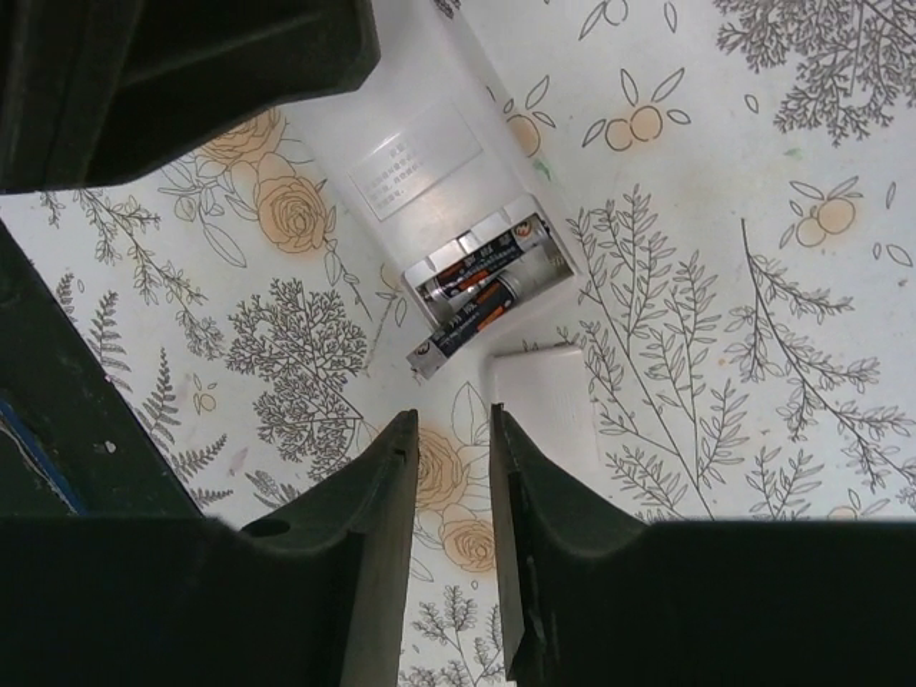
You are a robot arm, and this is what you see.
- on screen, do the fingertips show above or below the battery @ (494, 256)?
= below
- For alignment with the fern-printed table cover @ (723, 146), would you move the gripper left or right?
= right
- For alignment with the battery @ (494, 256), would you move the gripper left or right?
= right
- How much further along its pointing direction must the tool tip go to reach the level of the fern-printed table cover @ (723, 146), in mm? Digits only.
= 68
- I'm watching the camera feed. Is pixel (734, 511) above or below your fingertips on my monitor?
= below
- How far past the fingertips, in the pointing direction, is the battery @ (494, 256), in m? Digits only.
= 0.051
